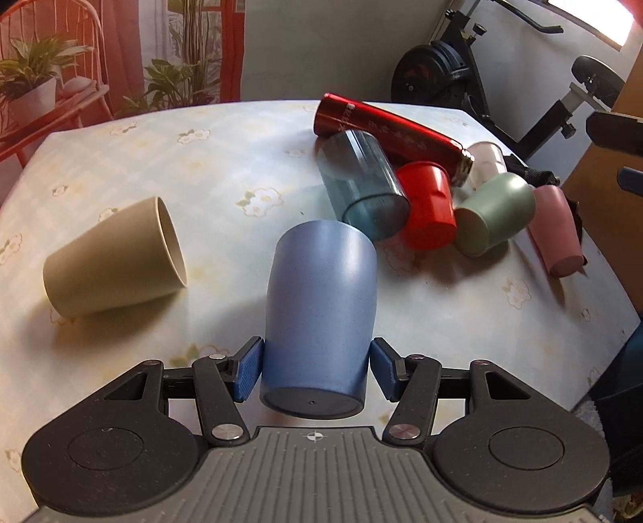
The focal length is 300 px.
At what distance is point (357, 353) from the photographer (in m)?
0.13

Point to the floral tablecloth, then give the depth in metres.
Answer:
(225,169), 0.310 metres

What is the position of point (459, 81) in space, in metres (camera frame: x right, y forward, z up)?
(0.559, 0.905, 0.745)

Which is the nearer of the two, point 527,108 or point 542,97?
point 542,97

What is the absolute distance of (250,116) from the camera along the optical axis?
15.44 inches

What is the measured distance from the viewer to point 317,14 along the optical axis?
963 mm

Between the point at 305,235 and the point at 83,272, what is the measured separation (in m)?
0.15

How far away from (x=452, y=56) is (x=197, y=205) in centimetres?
120.1

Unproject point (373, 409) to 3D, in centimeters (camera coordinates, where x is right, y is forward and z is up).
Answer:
(4.0, 19.3, -9.6)

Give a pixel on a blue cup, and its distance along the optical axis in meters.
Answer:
[320, 318], 0.129 meters

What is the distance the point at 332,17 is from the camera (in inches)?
38.96

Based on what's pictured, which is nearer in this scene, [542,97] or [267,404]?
[267,404]

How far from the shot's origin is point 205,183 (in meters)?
0.29

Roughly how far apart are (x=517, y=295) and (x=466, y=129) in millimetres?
397

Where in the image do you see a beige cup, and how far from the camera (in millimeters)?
(115, 261), 160 millimeters

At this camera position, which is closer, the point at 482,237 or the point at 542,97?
the point at 482,237

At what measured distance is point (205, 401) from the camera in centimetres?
7.2

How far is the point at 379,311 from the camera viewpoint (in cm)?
23.7

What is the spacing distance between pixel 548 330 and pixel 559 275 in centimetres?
9.1

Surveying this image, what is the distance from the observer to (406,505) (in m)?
0.04
